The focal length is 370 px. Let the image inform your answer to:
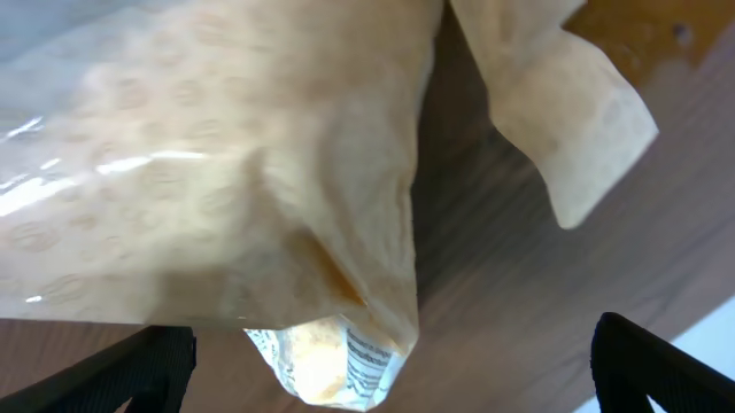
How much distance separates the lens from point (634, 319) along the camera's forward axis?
296 mm

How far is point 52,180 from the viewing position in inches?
2.70

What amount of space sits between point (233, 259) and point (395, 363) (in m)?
0.10

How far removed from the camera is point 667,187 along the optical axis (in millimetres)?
202

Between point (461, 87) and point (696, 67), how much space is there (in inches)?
4.26

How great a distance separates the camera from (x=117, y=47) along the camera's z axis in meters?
0.07

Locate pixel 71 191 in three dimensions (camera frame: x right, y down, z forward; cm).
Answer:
(-5.6, -0.3, 6.9)

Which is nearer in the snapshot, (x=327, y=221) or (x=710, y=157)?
(x=327, y=221)

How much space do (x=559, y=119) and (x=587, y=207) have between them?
2.7 cm

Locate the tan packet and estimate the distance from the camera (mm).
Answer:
(230, 172), 75 mm

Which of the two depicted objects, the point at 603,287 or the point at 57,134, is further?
the point at 603,287

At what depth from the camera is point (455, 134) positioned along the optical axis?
5.73 inches

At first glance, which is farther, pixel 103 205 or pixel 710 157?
pixel 710 157

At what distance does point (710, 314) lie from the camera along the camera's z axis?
0.33 meters

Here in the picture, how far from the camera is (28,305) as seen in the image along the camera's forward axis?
2.94 inches

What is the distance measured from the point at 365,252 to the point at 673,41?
0.483 feet

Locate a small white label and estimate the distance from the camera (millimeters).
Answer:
(370,366), 154 millimeters

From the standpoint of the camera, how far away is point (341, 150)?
91mm

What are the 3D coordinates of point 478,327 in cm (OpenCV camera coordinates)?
(7.0, 7.8, 24.0)
